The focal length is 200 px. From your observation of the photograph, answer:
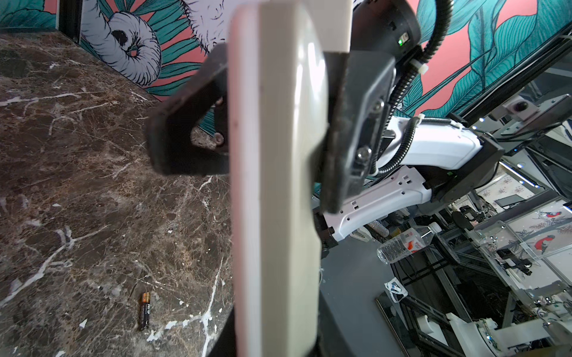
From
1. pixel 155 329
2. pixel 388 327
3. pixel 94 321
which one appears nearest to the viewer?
pixel 155 329

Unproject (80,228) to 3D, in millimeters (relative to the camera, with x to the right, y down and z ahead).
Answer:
(-295, 77, 296)

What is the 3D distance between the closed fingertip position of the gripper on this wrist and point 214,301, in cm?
31.7

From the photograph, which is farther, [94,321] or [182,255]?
[182,255]

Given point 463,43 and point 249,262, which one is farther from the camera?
point 463,43

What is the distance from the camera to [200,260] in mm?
372

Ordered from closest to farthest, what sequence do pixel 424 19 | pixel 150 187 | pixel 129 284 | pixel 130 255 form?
pixel 129 284
pixel 130 255
pixel 150 187
pixel 424 19

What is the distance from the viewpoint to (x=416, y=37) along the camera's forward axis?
0.154 metres

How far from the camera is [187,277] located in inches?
13.49

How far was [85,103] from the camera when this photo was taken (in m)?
0.427

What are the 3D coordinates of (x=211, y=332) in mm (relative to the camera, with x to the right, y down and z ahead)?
(-108, 236, 315)

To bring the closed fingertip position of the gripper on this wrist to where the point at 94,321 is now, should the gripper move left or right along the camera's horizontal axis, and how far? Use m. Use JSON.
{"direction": "left", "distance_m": 0.230}

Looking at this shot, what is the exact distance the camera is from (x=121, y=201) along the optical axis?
0.353 metres

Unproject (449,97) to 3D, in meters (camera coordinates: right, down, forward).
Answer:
(0.478, -0.197, 0.563)

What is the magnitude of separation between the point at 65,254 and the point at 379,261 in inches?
34.22

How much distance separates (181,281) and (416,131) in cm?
41.6

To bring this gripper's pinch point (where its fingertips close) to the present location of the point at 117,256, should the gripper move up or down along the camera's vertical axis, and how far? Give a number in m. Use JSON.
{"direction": "down", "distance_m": 0.068}

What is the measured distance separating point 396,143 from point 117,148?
0.502m

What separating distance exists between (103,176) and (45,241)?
0.123 m

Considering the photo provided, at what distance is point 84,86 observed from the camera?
452 mm

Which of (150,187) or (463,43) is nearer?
(150,187)

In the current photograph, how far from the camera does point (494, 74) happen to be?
0.526 meters

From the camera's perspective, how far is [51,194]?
300 mm

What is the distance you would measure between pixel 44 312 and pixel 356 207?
46.0 centimetres

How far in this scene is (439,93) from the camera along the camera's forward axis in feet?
1.839

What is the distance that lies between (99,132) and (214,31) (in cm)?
35.9

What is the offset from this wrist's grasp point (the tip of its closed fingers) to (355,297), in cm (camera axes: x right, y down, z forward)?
(21.2, 27.9, 46.8)
